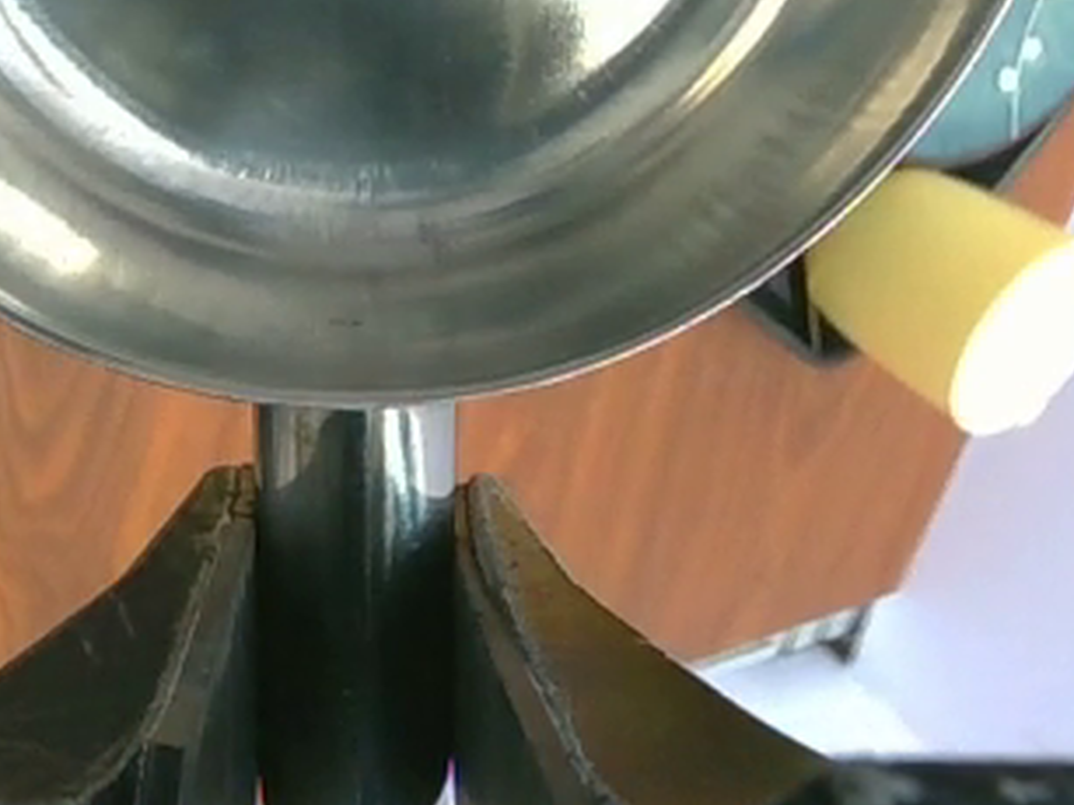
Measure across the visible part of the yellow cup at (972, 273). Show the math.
Real size ≈ 7.4 cm
Opposite edges: (896, 373), (1020, 212)
Apparent size = √((1020 − 896)² + (373 − 212)²) = 203 px
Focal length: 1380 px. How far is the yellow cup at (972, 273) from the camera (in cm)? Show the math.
Distance from the camera = focal length × real size / apparent size = 1380 × 7.4 / 203 = 50.3 cm
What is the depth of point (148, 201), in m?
0.121
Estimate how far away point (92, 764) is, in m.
0.074
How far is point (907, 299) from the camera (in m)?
0.519
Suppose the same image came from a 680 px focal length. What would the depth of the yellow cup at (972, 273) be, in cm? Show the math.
Distance from the camera = focal length × real size / apparent size = 680 × 7.4 / 203 = 24.8 cm
